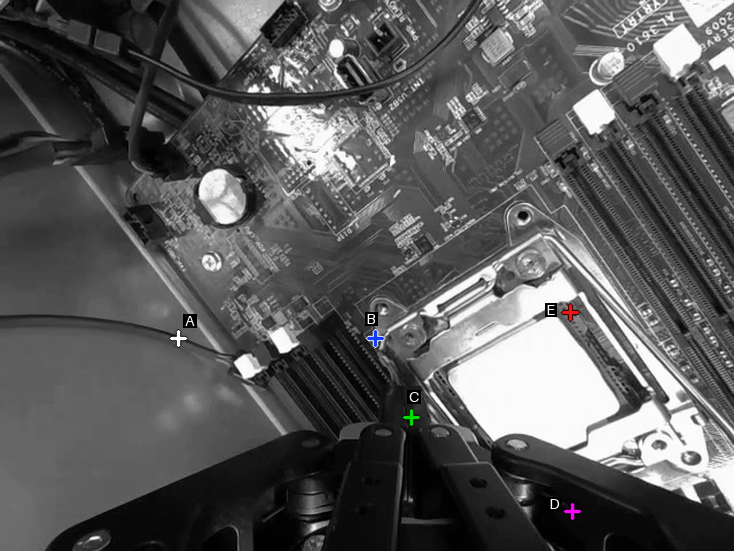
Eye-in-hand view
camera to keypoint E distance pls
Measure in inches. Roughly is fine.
5
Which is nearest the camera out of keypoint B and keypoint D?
keypoint D
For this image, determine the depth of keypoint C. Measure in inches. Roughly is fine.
5
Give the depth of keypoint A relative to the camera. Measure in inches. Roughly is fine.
7
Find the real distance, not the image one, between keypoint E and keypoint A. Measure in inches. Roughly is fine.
5
